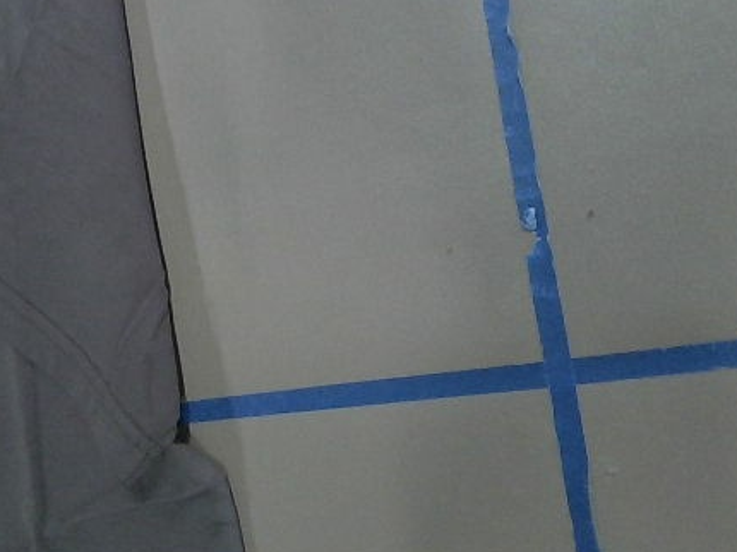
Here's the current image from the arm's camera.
Operator: Does pixel (271, 516) lie beyond 60 cm of the camera? Reply YES or NO.
Robot: NO
Operator: Camera distance of pixel (206, 26)?
Robot: Pixel (206, 26) sits about 35.1 cm away.
Operator: pixel (287, 261) further than 80 cm from cam
Reply YES or NO.
Robot: NO
